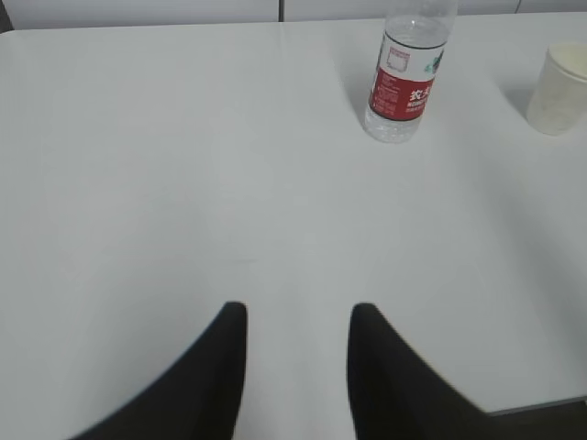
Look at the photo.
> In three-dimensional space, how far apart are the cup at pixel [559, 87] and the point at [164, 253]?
Close to 439 mm.
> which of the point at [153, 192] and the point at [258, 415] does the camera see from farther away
That's the point at [153, 192].
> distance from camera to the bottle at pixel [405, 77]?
Somewhere near 444 mm.
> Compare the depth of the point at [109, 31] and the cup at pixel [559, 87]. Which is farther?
The point at [109, 31] is deeper.
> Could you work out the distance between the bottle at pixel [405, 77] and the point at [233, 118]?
About 198 mm apart.
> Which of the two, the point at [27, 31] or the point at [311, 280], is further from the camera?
The point at [27, 31] is further.
